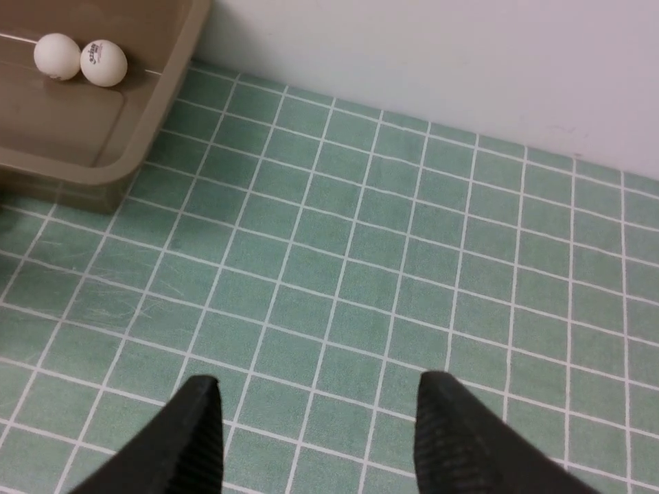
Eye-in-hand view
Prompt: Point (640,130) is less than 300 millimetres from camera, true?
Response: no

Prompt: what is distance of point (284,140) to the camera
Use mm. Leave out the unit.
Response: 587

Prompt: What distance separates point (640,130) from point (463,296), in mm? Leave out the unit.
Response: 239

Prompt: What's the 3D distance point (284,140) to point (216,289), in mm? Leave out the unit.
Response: 170

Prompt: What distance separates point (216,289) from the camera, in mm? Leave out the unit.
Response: 494

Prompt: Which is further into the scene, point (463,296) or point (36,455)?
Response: point (463,296)

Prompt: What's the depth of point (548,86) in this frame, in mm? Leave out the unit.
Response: 574

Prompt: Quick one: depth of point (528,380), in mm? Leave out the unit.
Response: 501

